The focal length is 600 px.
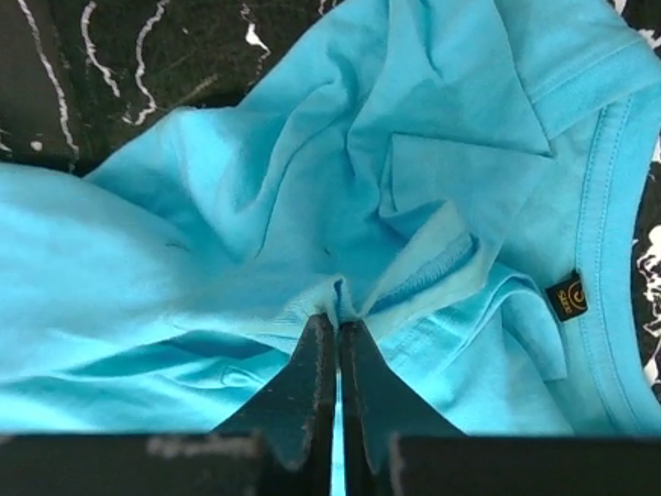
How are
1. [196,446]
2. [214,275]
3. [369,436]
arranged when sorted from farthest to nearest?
[214,275]
[369,436]
[196,446]

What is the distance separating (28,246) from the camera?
0.278 meters

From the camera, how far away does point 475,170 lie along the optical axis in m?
0.224

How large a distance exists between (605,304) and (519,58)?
111 mm

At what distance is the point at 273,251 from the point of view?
0.235 meters

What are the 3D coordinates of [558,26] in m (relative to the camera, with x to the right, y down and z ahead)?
(0.084, -0.081, 0.216)

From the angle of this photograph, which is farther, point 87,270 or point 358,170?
point 87,270

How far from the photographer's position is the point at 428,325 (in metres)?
0.248

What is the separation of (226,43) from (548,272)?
0.170 meters

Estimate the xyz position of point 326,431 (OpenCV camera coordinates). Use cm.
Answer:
(0.0, 2.5, 7.9)

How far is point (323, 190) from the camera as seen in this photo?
235mm

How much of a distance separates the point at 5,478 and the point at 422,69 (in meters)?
0.210

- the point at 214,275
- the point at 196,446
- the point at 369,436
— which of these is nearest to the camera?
the point at 196,446

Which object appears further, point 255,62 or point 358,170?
point 255,62

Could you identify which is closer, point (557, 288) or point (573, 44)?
point (573, 44)

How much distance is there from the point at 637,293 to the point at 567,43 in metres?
0.113

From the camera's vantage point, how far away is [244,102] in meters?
0.249

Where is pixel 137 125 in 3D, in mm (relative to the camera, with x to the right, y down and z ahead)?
(-90, -57, 278)

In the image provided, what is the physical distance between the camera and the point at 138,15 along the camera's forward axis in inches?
10.30

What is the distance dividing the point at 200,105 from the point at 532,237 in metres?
0.157

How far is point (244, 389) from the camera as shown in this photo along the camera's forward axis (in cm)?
29.5

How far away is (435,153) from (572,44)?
0.063m

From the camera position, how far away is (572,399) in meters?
0.267
